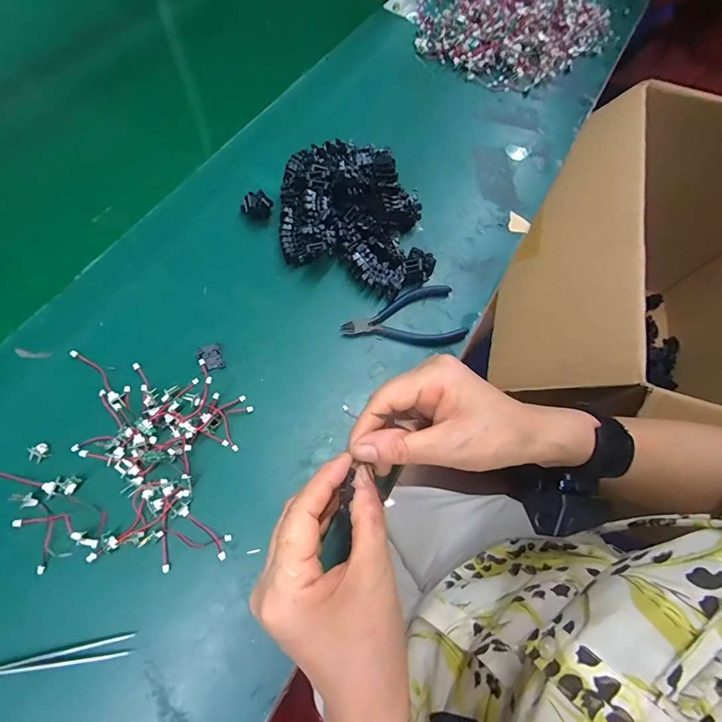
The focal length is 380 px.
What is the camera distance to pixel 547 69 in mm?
582

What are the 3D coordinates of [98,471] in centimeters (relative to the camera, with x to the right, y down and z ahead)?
(-20.6, 8.7, 29.5)

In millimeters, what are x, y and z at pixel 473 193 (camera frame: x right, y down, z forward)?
(135, -201, 452)

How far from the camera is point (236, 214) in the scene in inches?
16.00

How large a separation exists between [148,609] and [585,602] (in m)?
0.284

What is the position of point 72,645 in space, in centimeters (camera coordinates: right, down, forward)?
(-19.2, 19.0, 25.1)

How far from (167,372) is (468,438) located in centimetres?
25.6

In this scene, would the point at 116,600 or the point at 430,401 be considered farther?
the point at 116,600

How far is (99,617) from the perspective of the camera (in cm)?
25.9

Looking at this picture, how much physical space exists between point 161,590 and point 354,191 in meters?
0.382

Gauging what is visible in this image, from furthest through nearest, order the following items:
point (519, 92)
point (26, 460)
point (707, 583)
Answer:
1. point (519, 92)
2. point (26, 460)
3. point (707, 583)

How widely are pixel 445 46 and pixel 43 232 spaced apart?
3.526 ft

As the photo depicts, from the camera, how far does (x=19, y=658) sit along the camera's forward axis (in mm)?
247

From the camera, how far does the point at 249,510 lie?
296mm

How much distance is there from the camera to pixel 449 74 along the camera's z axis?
0.556 metres

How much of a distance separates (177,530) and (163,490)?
0.032m

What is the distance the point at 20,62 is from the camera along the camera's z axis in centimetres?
85.5

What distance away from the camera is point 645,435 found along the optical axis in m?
0.311

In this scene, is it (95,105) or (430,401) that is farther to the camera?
(95,105)

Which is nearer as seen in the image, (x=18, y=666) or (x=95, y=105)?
(x=18, y=666)

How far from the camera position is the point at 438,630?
32.9 centimetres

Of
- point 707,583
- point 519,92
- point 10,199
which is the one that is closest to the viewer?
point 707,583

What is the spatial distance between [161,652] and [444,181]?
0.518 metres
